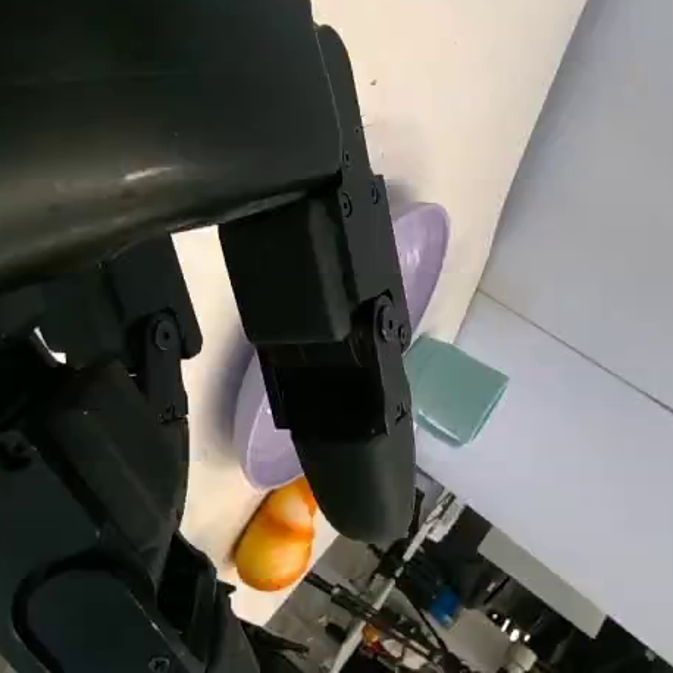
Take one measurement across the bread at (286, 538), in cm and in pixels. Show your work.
True span ≈ 5.9 cm
Endpoints: (251, 516), (312, 554)
Span in pixels = √((312 - 251)² + (554 - 516)²) = 72 px
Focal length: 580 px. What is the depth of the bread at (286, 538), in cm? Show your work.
Depth = focal length × true span / span in pixels = 580 × 5.9 / 72 = 47.5 cm
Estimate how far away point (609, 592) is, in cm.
80.2
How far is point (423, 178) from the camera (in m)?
0.38
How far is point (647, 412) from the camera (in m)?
0.61
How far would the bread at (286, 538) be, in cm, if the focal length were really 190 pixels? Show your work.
Depth = focal length × true span / span in pixels = 190 × 5.9 / 72 = 15.6 cm
